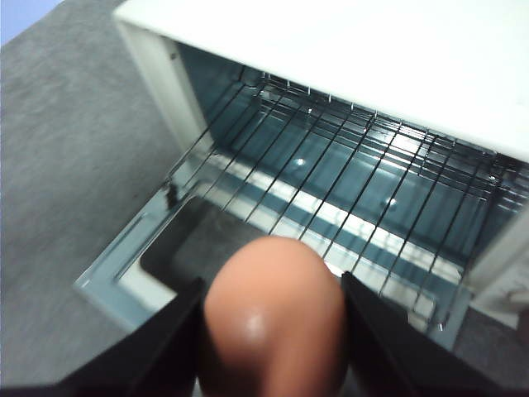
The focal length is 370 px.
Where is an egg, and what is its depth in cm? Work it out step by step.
Location: (273, 338)
Edges: (204, 316), (345, 316)
Size in pixels = 345 − 204 = 141 px
Real size ≈ 3.7 cm
Distance = focal length × real size / size in pixels = 370 × 3.7 / 141 = 9.7 cm
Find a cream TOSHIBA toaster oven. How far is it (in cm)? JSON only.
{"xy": [353, 128], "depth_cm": 39.2}
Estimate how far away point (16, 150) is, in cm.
48.1
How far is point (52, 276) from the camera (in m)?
0.380
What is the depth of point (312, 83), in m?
0.200
